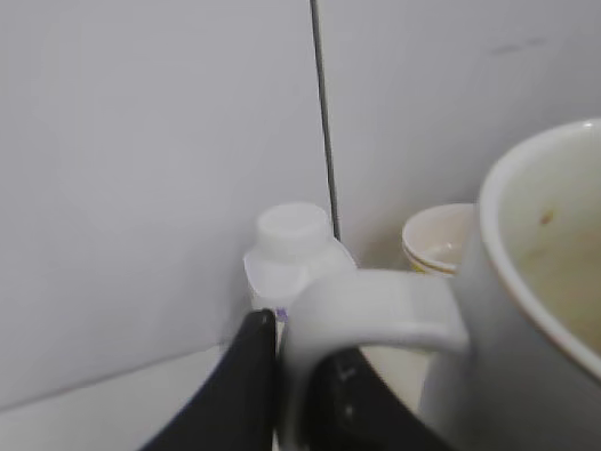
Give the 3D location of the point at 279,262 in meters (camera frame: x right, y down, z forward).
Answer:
(-0.011, 0.019, 0.293)

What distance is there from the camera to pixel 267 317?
0.113 meters

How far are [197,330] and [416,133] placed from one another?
20.2 cm

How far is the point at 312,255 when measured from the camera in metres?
0.293

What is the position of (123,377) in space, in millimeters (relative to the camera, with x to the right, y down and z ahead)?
(-119, 102, 379)

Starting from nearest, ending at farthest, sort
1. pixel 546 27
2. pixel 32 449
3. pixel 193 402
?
1. pixel 193 402
2. pixel 32 449
3. pixel 546 27

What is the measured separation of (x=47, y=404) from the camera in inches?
14.39

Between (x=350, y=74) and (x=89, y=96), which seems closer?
(x=89, y=96)

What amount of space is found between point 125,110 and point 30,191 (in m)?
0.069

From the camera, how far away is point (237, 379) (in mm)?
89

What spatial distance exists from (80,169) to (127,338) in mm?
122

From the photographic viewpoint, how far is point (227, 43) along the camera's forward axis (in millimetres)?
311

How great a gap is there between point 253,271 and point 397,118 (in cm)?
14.8

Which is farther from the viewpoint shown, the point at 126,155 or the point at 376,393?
the point at 126,155

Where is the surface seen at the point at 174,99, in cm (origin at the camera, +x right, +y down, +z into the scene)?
(-7.1, -7.1, 31.4)

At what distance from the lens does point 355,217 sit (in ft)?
1.299

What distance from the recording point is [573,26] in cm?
39.2

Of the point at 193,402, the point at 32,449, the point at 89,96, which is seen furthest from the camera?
the point at 32,449

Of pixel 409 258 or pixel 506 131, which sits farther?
pixel 506 131

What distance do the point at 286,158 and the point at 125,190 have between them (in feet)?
0.330

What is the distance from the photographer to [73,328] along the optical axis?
355 millimetres

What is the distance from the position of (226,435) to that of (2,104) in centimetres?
27.1

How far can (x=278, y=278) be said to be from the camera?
29.1 cm
